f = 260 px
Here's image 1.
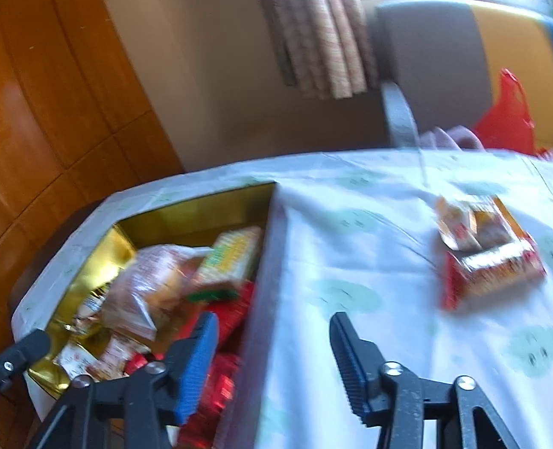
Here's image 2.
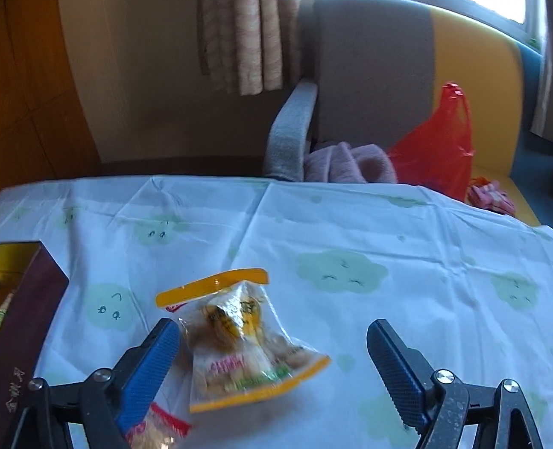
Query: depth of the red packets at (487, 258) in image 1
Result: roughly 16.0 centimetres
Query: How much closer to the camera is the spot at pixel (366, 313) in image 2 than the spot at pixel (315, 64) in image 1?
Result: 69.3 centimetres
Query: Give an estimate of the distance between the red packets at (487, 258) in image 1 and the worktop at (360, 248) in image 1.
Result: roughly 12.5 centimetres
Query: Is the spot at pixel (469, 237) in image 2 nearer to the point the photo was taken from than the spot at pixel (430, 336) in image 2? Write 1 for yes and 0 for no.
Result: 0
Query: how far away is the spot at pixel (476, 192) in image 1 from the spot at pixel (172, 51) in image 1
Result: roughly 166.1 centimetres
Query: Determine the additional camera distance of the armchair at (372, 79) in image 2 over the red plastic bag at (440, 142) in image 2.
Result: roughly 28.0 centimetres
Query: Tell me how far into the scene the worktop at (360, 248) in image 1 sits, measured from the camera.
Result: roughly 24.6 centimetres
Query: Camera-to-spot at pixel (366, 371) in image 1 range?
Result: roughly 7.1 centimetres
